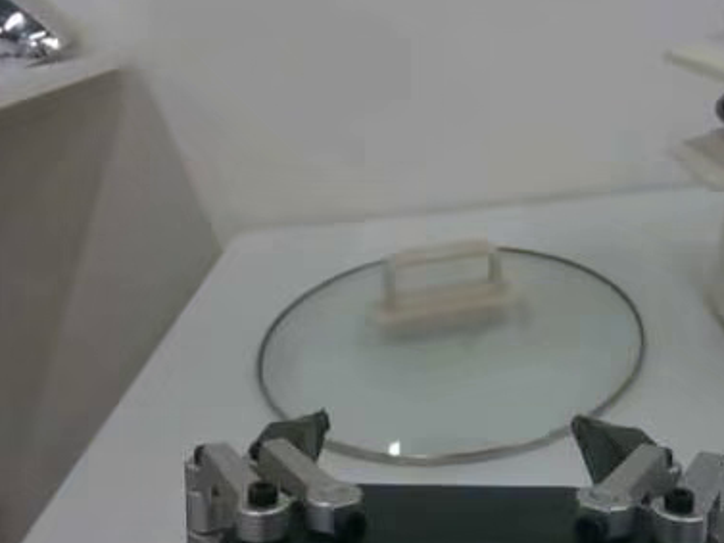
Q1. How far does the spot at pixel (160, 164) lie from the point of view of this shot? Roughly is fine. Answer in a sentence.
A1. I'd say 71 centimetres.

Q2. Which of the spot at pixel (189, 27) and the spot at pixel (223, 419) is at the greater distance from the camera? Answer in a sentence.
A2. It would be the spot at pixel (189, 27).

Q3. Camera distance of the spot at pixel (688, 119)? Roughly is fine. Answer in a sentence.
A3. I'd say 62 centimetres.

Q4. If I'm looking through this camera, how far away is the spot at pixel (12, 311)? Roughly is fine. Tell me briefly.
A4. Close to 80 centimetres.

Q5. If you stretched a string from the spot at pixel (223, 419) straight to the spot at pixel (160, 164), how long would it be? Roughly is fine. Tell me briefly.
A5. Best guess: 38 centimetres.

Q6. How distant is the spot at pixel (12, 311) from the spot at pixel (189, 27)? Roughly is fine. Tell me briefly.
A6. Around 41 centimetres.

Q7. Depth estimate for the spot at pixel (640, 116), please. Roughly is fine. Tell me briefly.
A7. Roughly 63 centimetres.

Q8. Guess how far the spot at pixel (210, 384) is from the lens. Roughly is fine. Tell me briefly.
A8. Roughly 45 centimetres.

